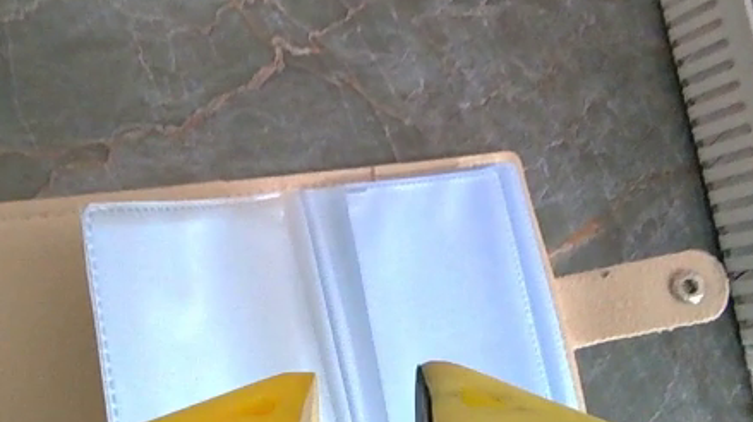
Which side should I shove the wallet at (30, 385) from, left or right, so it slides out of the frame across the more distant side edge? left
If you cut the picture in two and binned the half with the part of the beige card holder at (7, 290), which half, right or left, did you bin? left
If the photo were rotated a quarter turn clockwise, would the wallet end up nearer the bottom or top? top
